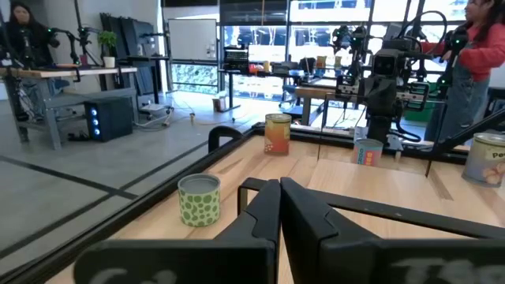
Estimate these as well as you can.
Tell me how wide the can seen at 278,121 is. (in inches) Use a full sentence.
The real width of the can seen at 278,121 is roughly 2.5 in.
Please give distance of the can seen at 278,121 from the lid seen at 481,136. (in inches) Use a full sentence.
The can seen at 278,121 and the lid seen at 481,136 are 17.2 in apart.
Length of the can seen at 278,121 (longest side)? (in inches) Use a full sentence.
The estimated length of the can seen at 278,121 is 4.0 in.
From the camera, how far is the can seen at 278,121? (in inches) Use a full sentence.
From the lens, the can seen at 278,121 is about 25.3 in away.
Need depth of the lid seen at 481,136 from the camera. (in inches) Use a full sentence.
In camera coordinates, the lid seen at 481,136 has a depth of 21.1 in.
